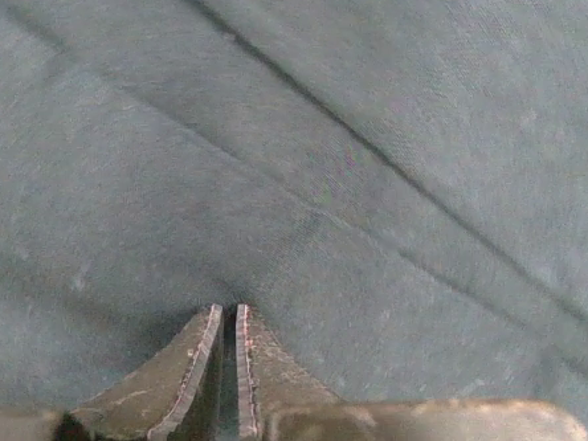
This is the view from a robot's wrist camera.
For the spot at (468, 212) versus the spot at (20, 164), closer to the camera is the spot at (20, 164).
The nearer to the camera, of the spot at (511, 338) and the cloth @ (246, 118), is the cloth @ (246, 118).
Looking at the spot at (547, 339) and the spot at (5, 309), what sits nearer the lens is the spot at (5, 309).
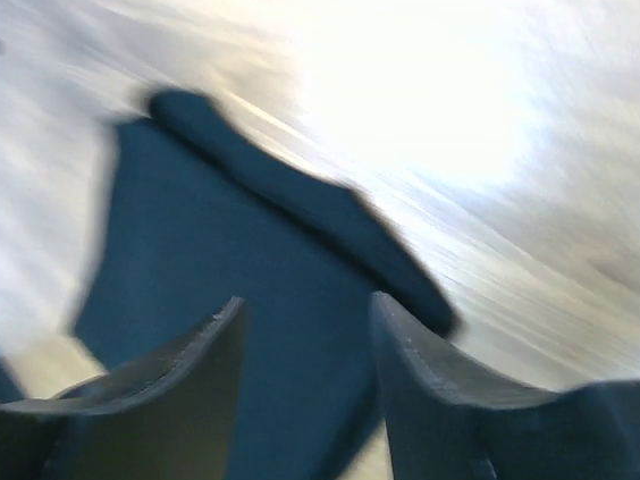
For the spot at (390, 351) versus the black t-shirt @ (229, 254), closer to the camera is the spot at (390, 351).
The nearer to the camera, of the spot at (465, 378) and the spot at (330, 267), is the spot at (465, 378).
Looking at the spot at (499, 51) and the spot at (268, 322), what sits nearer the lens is the spot at (499, 51).
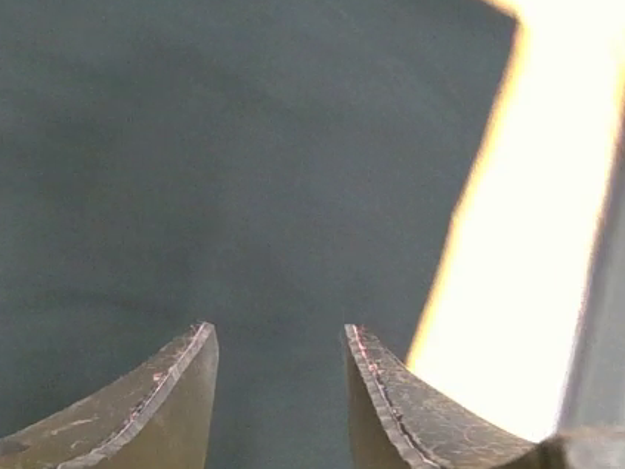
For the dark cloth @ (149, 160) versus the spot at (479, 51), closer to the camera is the dark cloth @ (149, 160).
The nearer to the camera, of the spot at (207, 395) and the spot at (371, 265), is the spot at (207, 395).
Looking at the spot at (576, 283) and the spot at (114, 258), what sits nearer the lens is the spot at (114, 258).
